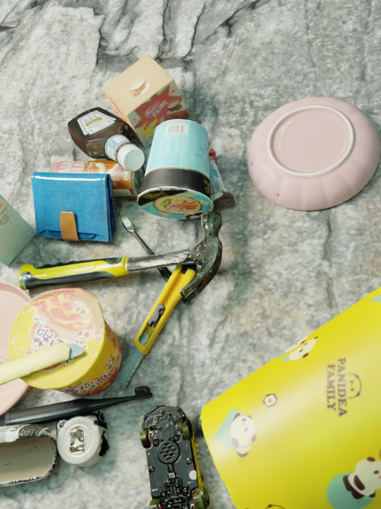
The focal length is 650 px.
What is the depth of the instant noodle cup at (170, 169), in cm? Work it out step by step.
Endpoints: (175, 119), (175, 219)
Physical span ≈ 14.5 cm
Apparent span = 219 - 119 = 100 px
Depth = focal length × physical span / apparent span = 650 × 14.5 / 100 = 94.2 cm
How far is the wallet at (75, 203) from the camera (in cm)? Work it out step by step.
Endpoints: (34, 206), (114, 207)
Physical span ≈ 12.3 cm
Apparent span = √((114 - 34)² + (207 - 206)²) = 80 px
Depth = focal length × physical span / apparent span = 650 × 12.3 / 80 = 99.9 cm
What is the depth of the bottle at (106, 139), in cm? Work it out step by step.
Endpoints: (70, 120), (142, 166)
Physical span ≈ 13.4 cm
Apparent span = √((142 - 70)² + (166 - 120)²) = 85 px
Depth = focal length × physical span / apparent span = 650 × 13.4 / 85 = 102.5 cm
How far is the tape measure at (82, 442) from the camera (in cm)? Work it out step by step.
Endpoints: (83, 415), (83, 467)
Physical span ≈ 6.9 cm
Apparent span = 467 - 415 = 52 px
Depth = focal length × physical span / apparent span = 650 × 6.9 / 52 = 86.2 cm
